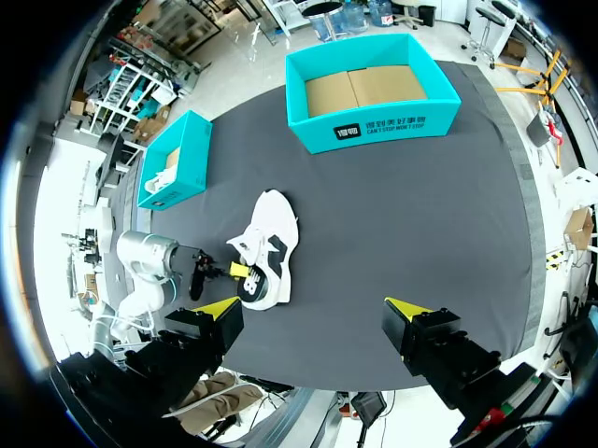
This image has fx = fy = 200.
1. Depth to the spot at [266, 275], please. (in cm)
Approximately 41.2cm.
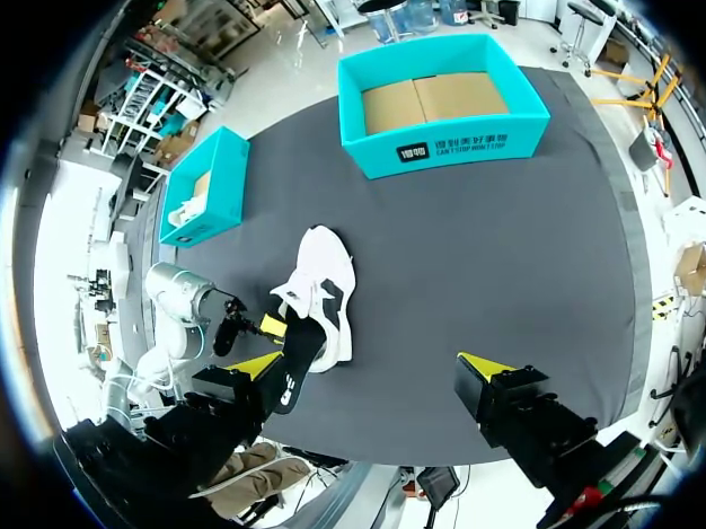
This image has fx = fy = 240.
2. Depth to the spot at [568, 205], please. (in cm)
Approximately 31.9cm.
